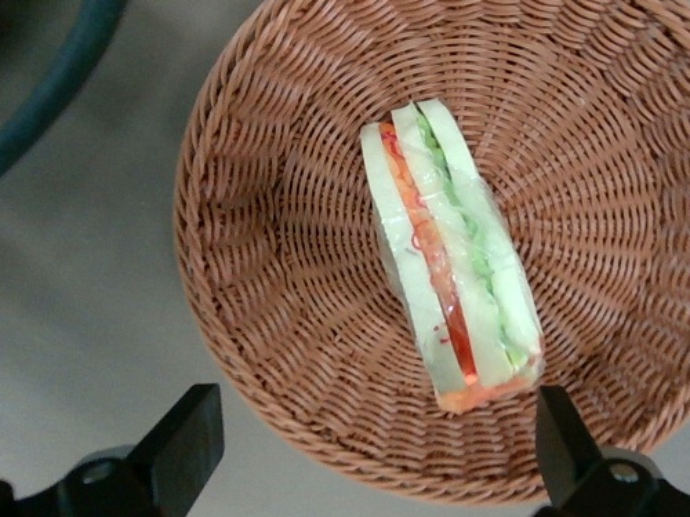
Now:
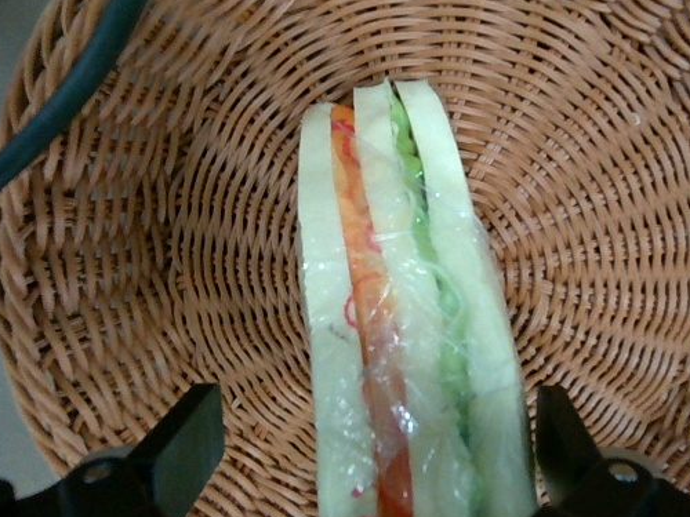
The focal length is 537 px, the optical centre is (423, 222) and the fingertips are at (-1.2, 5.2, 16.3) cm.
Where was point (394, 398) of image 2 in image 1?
[448, 280]
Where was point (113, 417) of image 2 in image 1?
[263, 350]
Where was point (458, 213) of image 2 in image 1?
[470, 176]
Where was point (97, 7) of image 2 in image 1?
[230, 87]
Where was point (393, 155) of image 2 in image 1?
[424, 148]
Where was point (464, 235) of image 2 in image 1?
[475, 188]
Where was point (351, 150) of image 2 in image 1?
[397, 150]
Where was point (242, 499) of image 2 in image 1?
[352, 401]
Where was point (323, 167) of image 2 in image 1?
[381, 162]
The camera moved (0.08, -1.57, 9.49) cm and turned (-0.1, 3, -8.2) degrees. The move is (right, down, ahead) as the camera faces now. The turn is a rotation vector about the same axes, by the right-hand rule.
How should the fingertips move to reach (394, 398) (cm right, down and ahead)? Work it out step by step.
Same point in image 1: (448, 280)
Lens distortion: small
Without the rotation = (448, 280) rotated by (0.1, -3, 8.2) degrees = (412, 280)
Shift in y = 280 − 398 = -118 px
Pixels from centre = 280 − 222 = 58 px
Depth = (focal length × move down − pixels from centre × move ahead) / shift = (537 × (-1.57) − 58 × 9.49) / (-118) = (-843.09 − 550.42) / (-118) = -1393.51 / (-118) = 11.8 cm
Right of the camera = (x − centre x) × depth / focal length = (394 − 423) × 11.8 / 537 = -0.6 cm
Down from the camera = (y − centre y) × depth / focal length = (398 − 222) × 11.8 / 537 = 3.9 cm
Offset = (right, down, depth) − fingertips = (-0.6, 3.9, 11.8) − (-1.2, 5.2, 16.3) = (0.6, -1.3, -4.5) cm
If I closed now, would that point be between the fingertips? no
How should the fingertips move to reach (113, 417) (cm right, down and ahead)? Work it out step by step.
Same point in image 1: (263, 350)
Lens distortion: small
Without the rotation = (263, 350) rotated by (0.1, -3, 8.2) degrees = (215, 325)
Shift in x = 215 − 113 = 102 px
Pixels from centre = 215 − 423 = -208 px
Depth = (focal length × move right − pixels from centre × move ahead) / shift = (537 × 0.08 − (-208) × 9.49) / 102 = (42.96 − (-1973.92)) / 102 = 2016.88 / 102 = 19.8 cm
Right of the camera = (x − centre x) × depth / focal length = (113 − 423) × 19.8 / 537 = -11.4 cm
Down from the camera = (y − centre y) × depth / focal length = (417 − 222) × 19.8 / 537 = 7.2 cm
Offset = (right, down, depth) − fingertips = (-11.4, 7.2, 19.8) − (-1.2, 5.2, 16.3) = (-10.2, 2.0, 3.5) cm
If I closed now, would that point be between the fingertips? no
